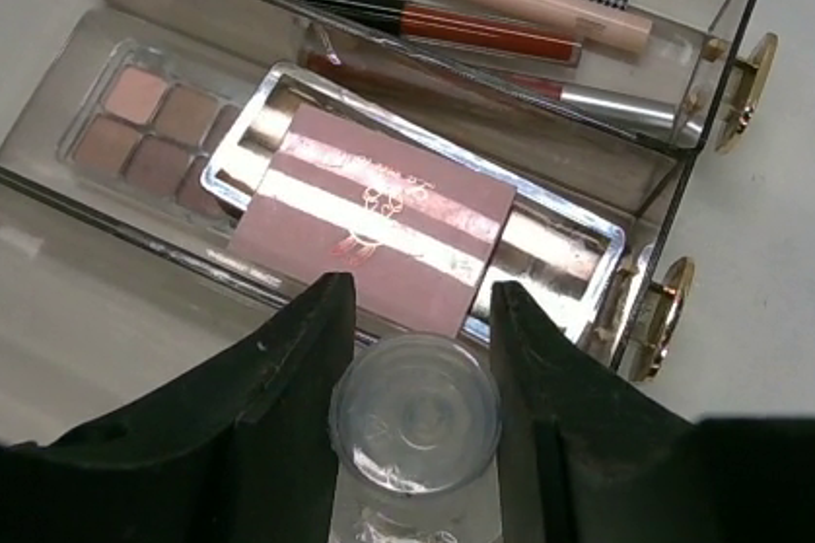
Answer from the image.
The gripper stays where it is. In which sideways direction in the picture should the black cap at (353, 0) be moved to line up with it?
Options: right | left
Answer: right
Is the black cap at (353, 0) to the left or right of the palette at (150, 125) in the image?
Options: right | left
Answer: right
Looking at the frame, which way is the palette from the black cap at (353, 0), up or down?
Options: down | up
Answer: down
